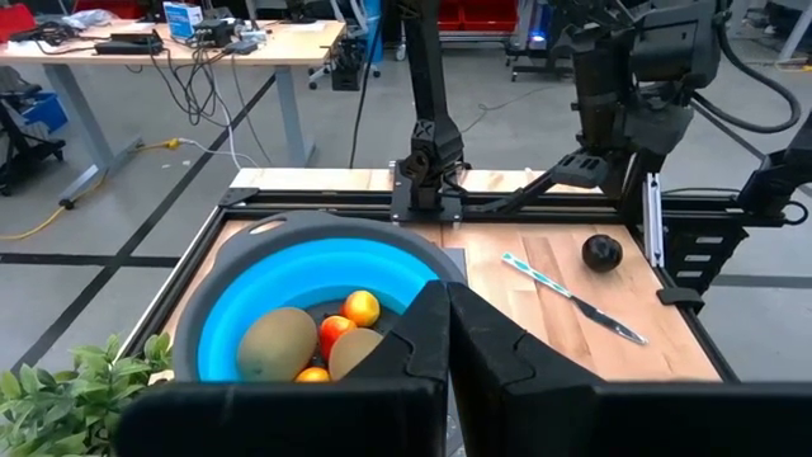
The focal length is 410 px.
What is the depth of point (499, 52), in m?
4.398
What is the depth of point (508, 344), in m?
0.070
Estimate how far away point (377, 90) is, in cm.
352.0
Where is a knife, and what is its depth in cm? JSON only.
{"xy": [593, 312], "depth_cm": 57.6}
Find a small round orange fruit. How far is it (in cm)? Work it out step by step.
Pixel: (362, 306)
Opposite edges: (348, 298), (377, 317)
Span in pixels = sqrt((377 - 348)^2 + (317 - 298)^2) = 35 px
True span: about 2.9 cm
Depth = focal length * true span / span in pixels = 410 * 2.9 / 35 = 34.0 cm
